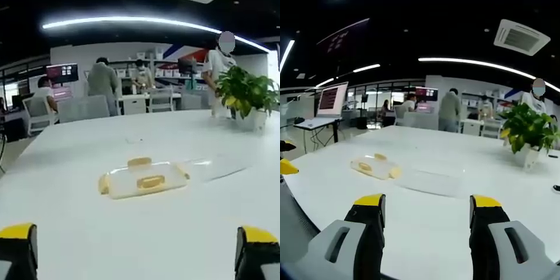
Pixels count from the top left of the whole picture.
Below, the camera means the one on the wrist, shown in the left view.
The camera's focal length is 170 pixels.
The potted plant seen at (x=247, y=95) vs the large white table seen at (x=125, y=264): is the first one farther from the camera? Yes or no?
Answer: yes
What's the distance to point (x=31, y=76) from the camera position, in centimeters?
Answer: about 478.0 centimeters
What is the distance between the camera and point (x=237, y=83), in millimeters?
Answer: about 709 millimeters
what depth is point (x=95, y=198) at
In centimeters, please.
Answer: about 33.2 centimeters
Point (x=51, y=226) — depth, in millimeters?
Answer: about 248 millimeters
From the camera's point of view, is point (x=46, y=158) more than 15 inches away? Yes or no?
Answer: yes
